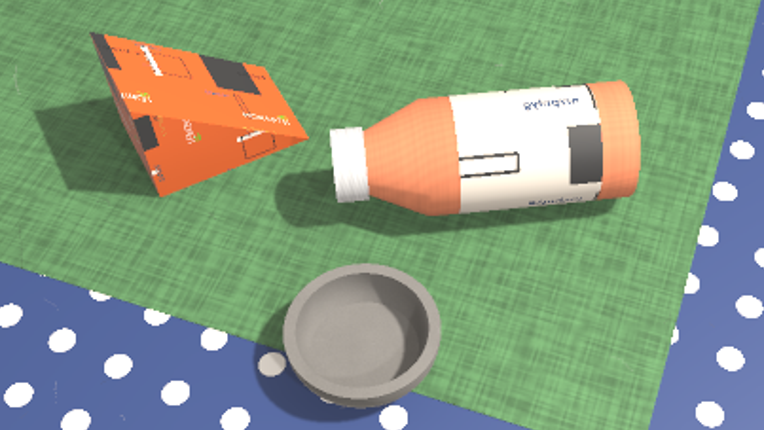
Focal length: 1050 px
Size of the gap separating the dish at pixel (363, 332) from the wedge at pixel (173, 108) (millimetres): 82
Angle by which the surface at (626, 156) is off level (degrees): 57
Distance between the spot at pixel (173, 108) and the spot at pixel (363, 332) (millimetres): 120
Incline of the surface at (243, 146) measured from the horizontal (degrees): 90
